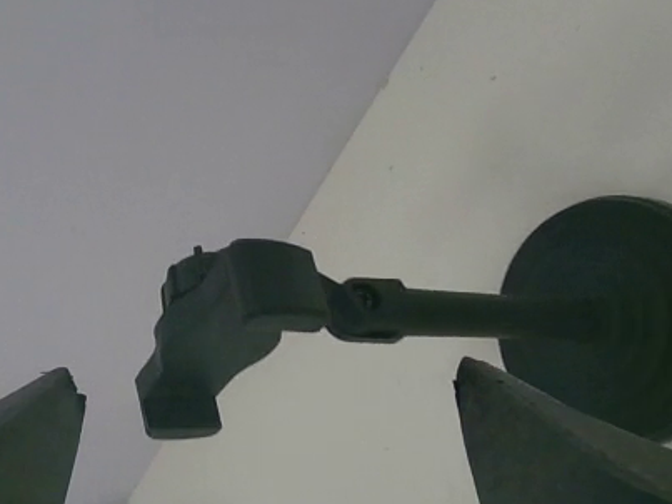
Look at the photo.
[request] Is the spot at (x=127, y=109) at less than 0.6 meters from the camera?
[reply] Yes.
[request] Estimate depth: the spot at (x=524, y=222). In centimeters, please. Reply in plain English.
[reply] The spot at (x=524, y=222) is at a depth of 35.4 centimeters.
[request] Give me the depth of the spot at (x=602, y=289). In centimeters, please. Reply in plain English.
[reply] The spot at (x=602, y=289) appears at a camera distance of 29.5 centimeters.
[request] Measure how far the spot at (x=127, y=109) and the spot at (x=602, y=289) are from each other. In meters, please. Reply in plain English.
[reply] The direct distance between the spot at (x=127, y=109) and the spot at (x=602, y=289) works out to 0.296 meters.
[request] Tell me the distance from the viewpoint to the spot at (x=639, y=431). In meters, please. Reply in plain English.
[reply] The spot at (x=639, y=431) appears at a camera distance of 0.278 meters.
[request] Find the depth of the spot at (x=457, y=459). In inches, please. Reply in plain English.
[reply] The camera sees the spot at (x=457, y=459) at a depth of 14.8 inches.
